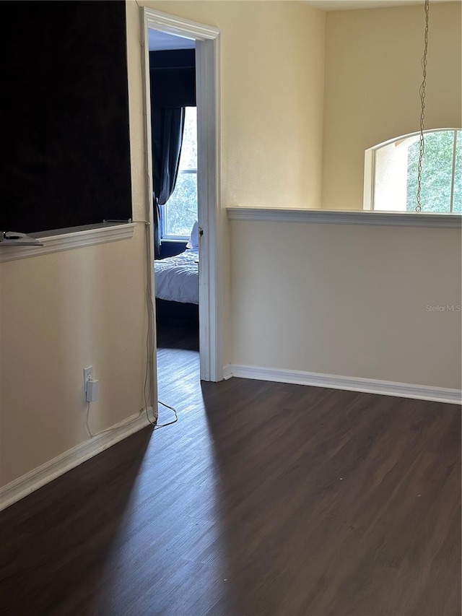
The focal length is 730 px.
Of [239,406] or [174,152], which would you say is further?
[174,152]

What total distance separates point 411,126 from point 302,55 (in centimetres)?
111

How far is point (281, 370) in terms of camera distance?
15.1ft

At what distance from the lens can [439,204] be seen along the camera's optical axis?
6273mm

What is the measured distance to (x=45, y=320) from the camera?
10.4 feet

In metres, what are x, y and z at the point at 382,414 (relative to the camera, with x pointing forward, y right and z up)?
(4.03, 0.83, -0.59)

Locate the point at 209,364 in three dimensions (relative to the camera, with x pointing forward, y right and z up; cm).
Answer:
(461, -13, -36)

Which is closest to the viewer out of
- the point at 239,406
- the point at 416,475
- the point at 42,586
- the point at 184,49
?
the point at 42,586

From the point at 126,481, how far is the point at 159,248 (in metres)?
4.81

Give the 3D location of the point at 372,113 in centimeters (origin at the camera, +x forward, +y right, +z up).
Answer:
(606, 118, 162)

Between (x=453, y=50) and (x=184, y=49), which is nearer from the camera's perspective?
(x=453, y=50)

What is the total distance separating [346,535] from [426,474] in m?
0.68

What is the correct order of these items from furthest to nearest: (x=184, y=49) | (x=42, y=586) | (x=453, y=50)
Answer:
(x=184, y=49)
(x=453, y=50)
(x=42, y=586)

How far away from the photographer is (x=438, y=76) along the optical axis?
5.76 meters

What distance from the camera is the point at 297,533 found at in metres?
2.79

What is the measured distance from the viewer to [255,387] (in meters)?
4.50

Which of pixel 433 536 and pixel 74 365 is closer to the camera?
pixel 433 536

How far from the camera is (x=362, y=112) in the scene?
6.10 meters

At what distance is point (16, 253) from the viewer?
2.94 meters

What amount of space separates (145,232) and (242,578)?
6.38 feet

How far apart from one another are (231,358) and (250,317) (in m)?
0.30

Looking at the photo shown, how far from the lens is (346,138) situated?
618cm

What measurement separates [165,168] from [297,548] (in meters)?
5.57
